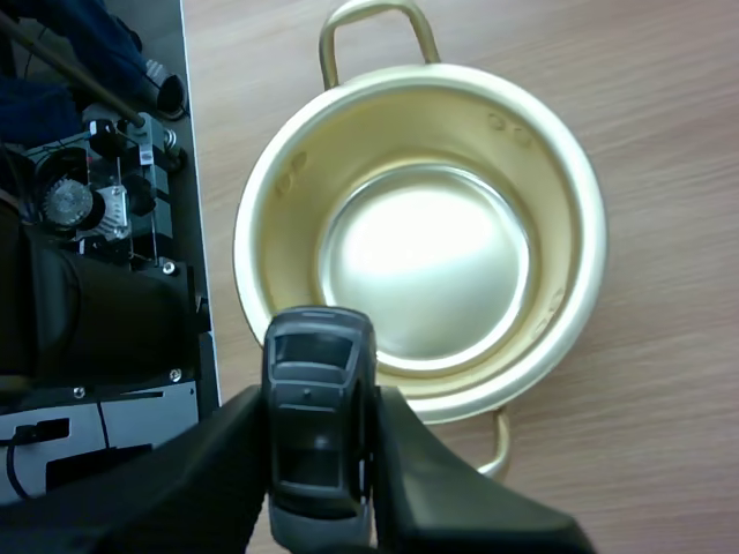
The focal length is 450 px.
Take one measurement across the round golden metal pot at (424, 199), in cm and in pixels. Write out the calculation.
True size ≈ 17.7 cm
Edges: (275, 137), (586, 318)
Apparent size = √((586 − 275)² + (318 − 137)²) = 360 px
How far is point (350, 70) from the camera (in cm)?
31.7
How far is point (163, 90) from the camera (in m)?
0.916
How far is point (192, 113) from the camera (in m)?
0.334
